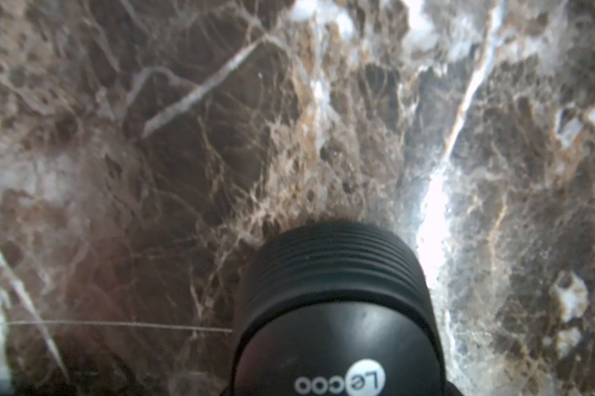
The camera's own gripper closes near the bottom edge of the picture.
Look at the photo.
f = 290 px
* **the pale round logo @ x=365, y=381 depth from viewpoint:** 6.7 cm
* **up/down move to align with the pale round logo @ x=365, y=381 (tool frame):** up by 2.8 cm
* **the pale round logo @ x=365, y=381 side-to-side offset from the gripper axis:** right by 0.6 cm
